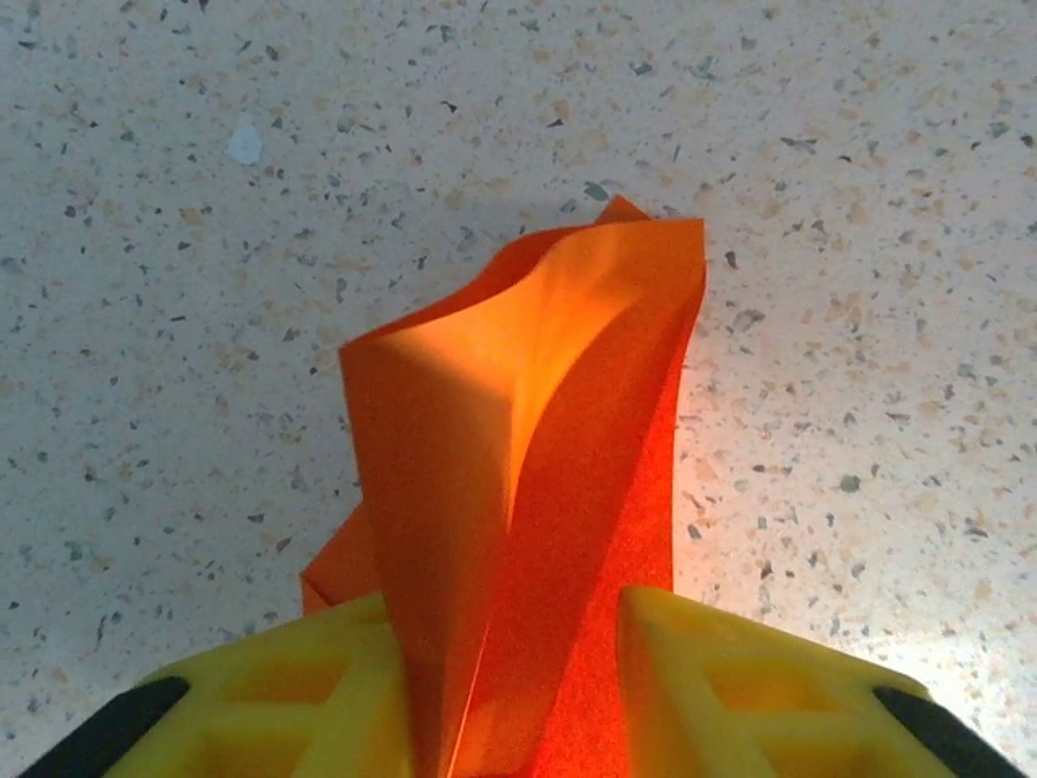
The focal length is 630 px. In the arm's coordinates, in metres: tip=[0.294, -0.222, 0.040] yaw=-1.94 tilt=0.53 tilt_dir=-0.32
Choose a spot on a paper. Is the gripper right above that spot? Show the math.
Paper: pixel (537, 472)
Where the gripper would land: (527, 617)
Gap right in the image ≈ 0.002 m
Gap up in the image ≈ 0.021 m
Image right, in the arm's axes = (cos(yaw), sin(yaw)) = (cos(-1.94), sin(-1.94)) = (-0.361, -0.933)
Image up, in the arm's axes = (-sin(yaw), cos(yaw)) = (0.933, -0.361)
Move = gap right * image right + gap up * image up = 0.002 * (-0.361, -0.933) + 0.021 * (0.933, -0.361) = (0.019, -0.009) m
Goal = tip + move = (0.294, -0.222) + (0.019, -0.009) = (0.313, -0.231) m
Length of the move = sqrt(0.019^2 + (-0.009)^2) = 0.021 m
Lined up (within 0.02 m)? 0.021 >= 0.02, so no
